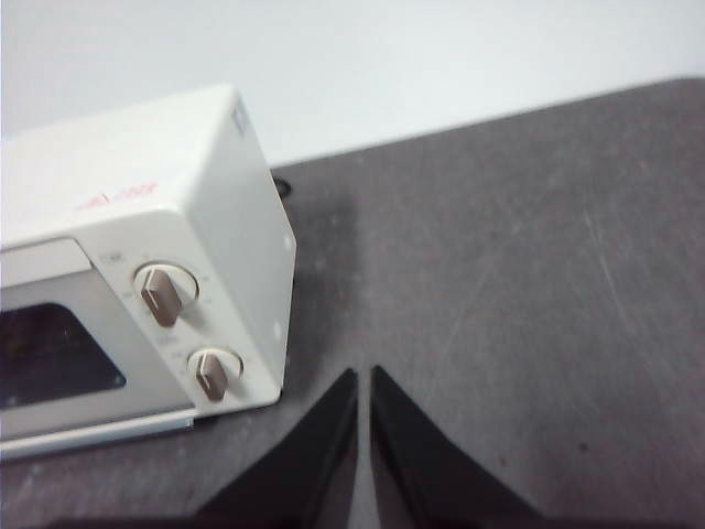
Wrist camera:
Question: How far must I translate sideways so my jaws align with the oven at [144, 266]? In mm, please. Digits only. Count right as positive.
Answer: -123

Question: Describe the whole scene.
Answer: A white oven-like appliance with a dark window and two brownish-grey knobs stands at the left on a dark, speckled surface. The rest of the surface is mostly empty, with a pale wall behind it. Dark, pointed gripper parts reach in from the bottom of the view.

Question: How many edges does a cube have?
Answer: Twelve edges

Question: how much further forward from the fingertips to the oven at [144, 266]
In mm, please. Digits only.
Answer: 159

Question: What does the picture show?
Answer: A white toaster oven with two knobs sits on the left of a dark grey speckled surface, with dark gripper fingers at the bottom edge.

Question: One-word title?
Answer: Countertop

